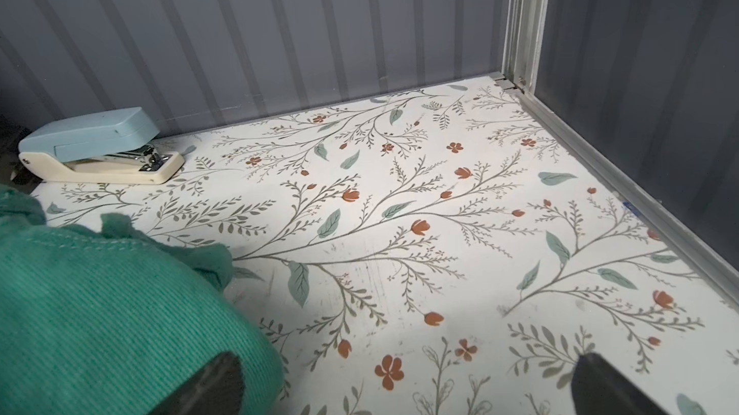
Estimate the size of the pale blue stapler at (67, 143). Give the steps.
Physical size ≈ 13.1 cm
Edge pixels: (19, 143), (151, 145)
Size in the image = sqrt((151 - 19)^2 + (145 - 143)^2) = 132 px
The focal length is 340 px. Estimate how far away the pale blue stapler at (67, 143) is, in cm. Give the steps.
Distance = focal length * physical size / size in the image = 340 * 13.1 / 132 = 33.7 cm
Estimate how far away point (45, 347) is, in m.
0.109
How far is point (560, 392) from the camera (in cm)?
18.3
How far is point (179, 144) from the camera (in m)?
0.398
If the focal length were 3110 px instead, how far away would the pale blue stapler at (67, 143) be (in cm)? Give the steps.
Distance = focal length * physical size / size in the image = 3110 * 13.1 / 132 = 308.6 cm
